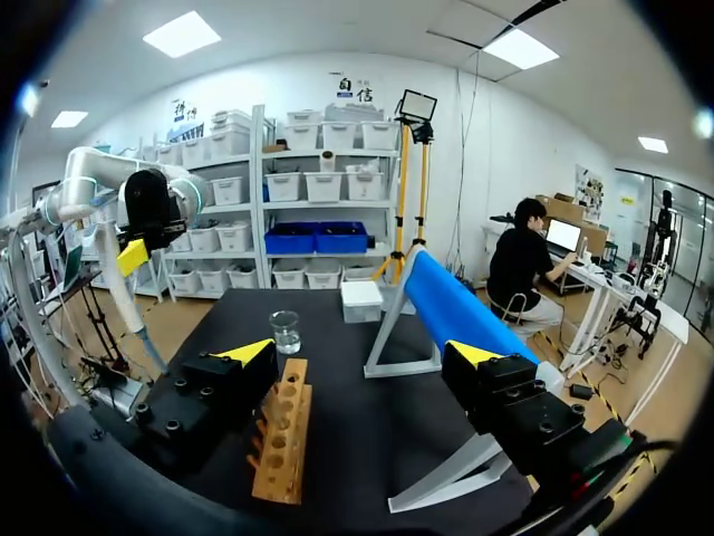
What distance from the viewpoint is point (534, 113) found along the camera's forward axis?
211.4 cm

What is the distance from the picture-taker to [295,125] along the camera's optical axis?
1.644m

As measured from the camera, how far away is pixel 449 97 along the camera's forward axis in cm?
203.3

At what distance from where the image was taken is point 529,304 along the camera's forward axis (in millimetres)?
1202

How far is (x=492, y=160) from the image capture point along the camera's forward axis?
2.320 m

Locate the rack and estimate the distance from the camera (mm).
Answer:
(281, 447), 218 mm

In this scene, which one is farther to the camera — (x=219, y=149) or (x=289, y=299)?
(x=219, y=149)

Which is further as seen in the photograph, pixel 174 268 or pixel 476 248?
pixel 476 248

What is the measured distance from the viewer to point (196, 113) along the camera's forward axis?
178.7 cm

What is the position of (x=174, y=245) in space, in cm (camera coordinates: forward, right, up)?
(183.7, -189.9, 15.7)

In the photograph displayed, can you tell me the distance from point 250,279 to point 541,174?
3809 millimetres

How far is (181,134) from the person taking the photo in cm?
183.0

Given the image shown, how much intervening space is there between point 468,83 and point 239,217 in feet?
9.877

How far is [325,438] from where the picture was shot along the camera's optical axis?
0.296 metres

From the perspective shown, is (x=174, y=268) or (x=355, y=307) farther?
(x=174, y=268)

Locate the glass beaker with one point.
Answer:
(286, 329)

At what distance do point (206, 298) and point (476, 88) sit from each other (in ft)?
12.807

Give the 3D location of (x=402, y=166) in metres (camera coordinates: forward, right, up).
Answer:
(1.674, 0.309, 0.710)

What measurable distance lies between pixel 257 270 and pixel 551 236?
2632mm
